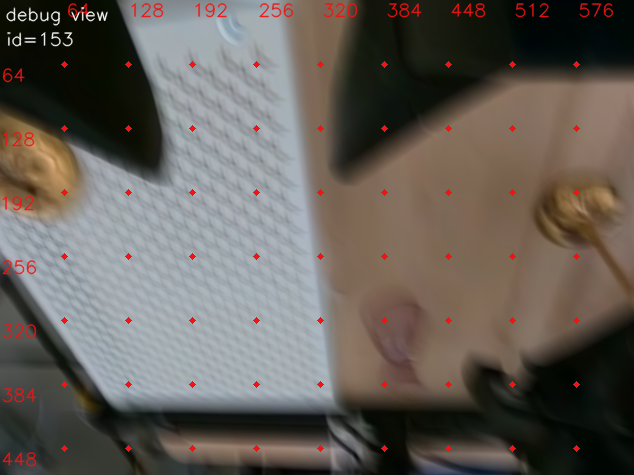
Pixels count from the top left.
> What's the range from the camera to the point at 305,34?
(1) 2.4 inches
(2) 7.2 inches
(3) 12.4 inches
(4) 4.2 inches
(3) 12.4 inches
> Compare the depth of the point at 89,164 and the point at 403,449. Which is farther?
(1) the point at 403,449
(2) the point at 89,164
(1) the point at 403,449
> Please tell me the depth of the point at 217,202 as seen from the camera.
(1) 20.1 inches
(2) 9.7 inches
(2) 9.7 inches
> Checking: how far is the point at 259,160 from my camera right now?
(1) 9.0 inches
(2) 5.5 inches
(1) 9.0 inches
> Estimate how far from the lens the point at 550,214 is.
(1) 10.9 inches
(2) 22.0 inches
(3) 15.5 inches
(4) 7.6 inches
(3) 15.5 inches
